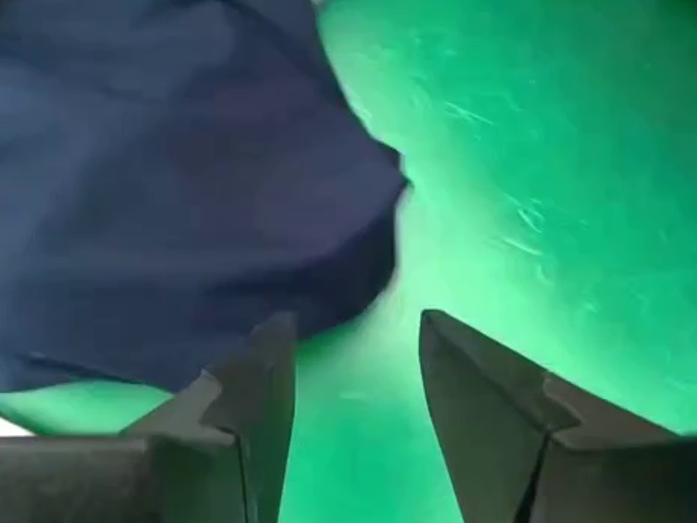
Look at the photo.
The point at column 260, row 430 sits 6.6cm from the camera.
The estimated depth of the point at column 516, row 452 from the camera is 6.9cm.
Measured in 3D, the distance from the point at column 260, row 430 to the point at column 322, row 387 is 11.2cm.
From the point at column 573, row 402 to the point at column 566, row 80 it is 18.0cm.
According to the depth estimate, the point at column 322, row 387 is 17.5cm from the camera.
